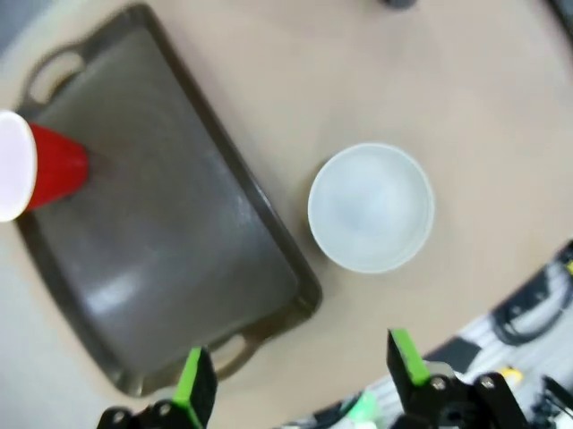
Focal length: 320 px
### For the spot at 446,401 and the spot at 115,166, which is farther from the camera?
The spot at 115,166

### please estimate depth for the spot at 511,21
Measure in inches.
12 inches

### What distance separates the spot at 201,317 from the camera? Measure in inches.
13 inches

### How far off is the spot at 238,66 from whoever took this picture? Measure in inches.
12 inches

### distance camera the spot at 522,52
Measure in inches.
13 inches

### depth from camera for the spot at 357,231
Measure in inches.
13 inches

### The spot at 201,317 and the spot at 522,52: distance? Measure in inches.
21 inches

